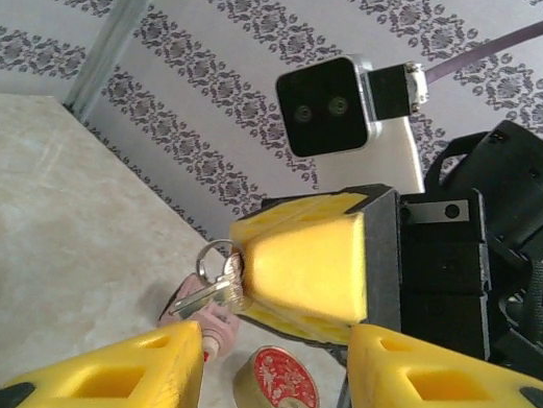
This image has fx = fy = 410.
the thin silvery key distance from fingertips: 2.6 cm.
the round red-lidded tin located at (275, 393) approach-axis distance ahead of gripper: 24.0 cm.
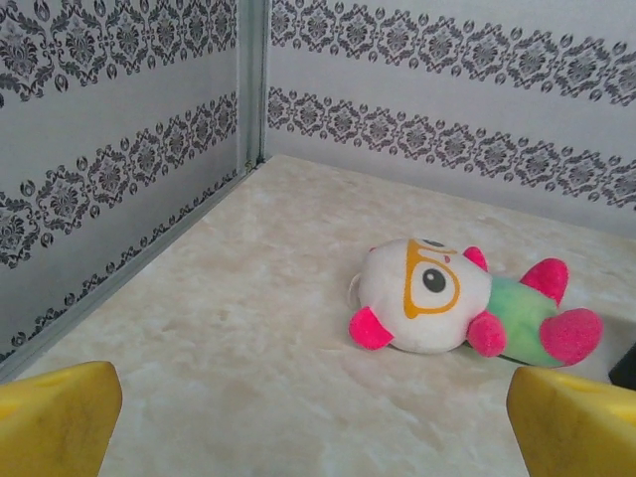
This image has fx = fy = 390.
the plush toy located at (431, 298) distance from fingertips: 23.9 cm.
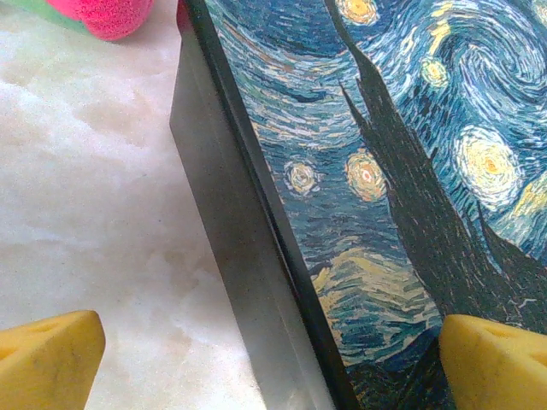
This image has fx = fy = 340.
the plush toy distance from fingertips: 12.9 cm.
